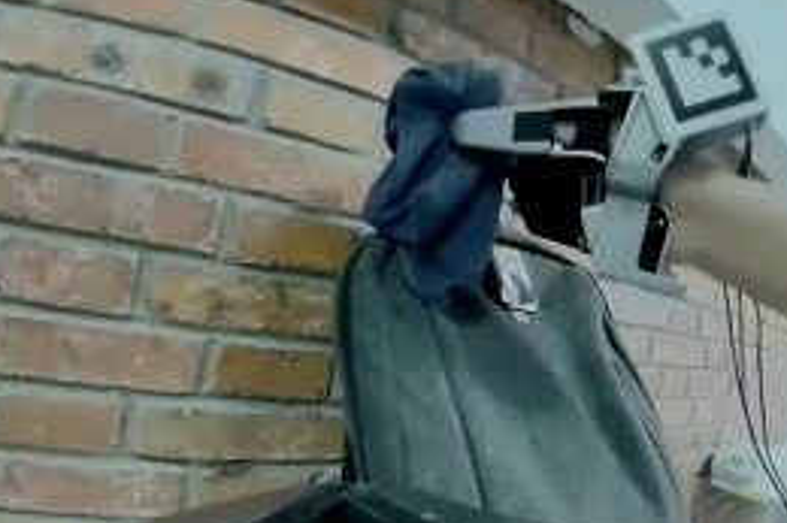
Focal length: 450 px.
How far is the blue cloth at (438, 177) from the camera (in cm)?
32.2
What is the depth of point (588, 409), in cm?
30.2
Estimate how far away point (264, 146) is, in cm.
38.0
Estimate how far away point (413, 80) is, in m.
0.306
